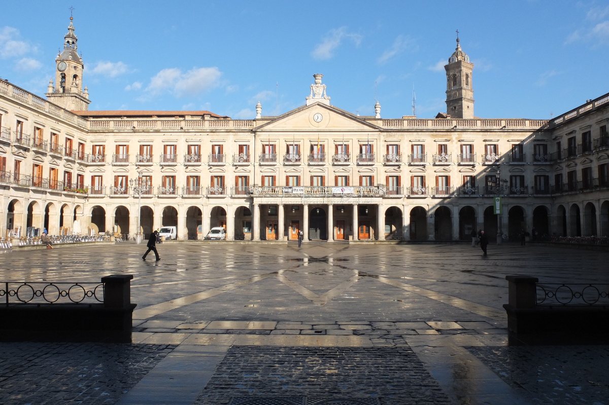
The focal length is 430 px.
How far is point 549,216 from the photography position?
163 ft

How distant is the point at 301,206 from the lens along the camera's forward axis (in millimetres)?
52719

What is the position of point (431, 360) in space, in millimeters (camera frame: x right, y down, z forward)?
(1915, 2394, 6438)

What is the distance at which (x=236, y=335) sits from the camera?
25.5ft

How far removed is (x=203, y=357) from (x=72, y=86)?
222ft

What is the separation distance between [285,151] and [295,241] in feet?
35.9

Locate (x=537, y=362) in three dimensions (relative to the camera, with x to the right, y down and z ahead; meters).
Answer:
(3.50, 2.40, 6.39)

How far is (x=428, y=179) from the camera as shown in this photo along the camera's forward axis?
5147 cm

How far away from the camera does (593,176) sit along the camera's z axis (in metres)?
41.6

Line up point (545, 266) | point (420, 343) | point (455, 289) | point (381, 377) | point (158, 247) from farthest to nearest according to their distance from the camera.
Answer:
point (158, 247)
point (545, 266)
point (455, 289)
point (420, 343)
point (381, 377)

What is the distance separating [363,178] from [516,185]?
18163 millimetres

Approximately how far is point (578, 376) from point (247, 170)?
4745 cm

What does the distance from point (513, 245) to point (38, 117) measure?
160ft

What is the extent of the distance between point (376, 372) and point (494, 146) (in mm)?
51137

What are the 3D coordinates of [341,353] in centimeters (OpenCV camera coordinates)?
(59, 241, 677)

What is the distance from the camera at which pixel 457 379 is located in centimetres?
567

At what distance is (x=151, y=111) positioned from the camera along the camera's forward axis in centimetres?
5822

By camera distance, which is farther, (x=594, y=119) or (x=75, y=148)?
(x=75, y=148)

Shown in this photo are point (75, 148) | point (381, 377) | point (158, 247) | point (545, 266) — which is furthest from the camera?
point (75, 148)

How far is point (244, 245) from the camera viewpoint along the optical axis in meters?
42.6

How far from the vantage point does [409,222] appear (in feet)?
169
